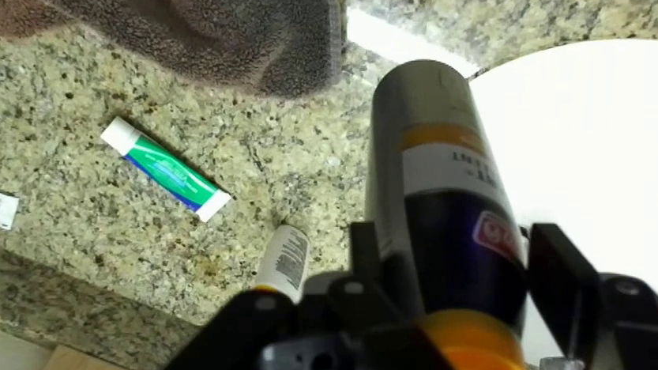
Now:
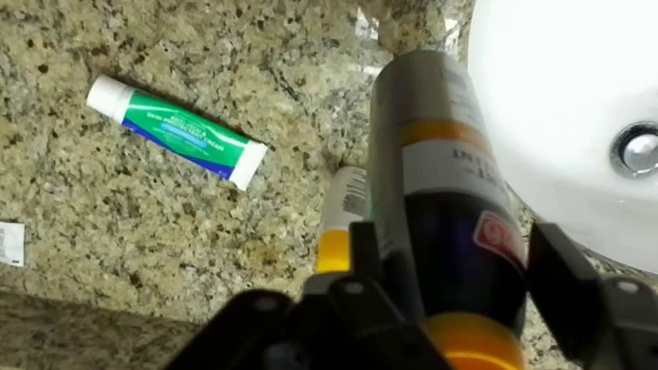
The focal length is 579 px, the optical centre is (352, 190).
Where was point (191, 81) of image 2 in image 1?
[185, 137]
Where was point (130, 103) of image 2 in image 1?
[135, 144]
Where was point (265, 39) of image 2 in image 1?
[249, 125]
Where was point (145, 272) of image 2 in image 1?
[109, 256]
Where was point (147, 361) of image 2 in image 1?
[97, 328]
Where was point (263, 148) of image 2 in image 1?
[227, 196]
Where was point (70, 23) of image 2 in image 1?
[101, 71]
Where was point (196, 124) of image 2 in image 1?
[181, 170]
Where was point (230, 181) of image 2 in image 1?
[195, 213]
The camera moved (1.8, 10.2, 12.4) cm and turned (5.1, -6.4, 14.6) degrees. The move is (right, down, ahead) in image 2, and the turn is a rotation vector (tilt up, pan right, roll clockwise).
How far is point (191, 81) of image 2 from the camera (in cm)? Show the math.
Match in image 1: (185, 137)
Lens distortion: small
Without the rotation = (185, 137) rotated by (-5.1, 6.4, -14.6) degrees = (251, 223)
Disparity in y = 223 - 81 = 142 px
Pixels from centre = 223 - 190 = 33 px
Depth = (focal length · move down - pixels from centre · move ahead) / disparity = (579 · 10.2 - 33 · 12.4) / 142 = (5905.8 - 409.2) / 142 = 5496.6 / 142 = 38.7 cm
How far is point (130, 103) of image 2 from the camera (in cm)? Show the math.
Match in image 1: (135, 144)
Lens distortion: small
Without the rotation = (135, 144) rotated by (-5.1, 6.4, -14.6) degrees = (207, 242)
Disparity in y = 242 - 103 = 139 px
Pixels from centre = 242 - 190 = 52 px
Depth = (focal length · move down - pixels from centre · move ahead) / disparity = (579 · 10.2 - 52 · 12.4) / 139 = (5905.8 - 644.8) / 139 = 5261 / 139 = 37.8 cm
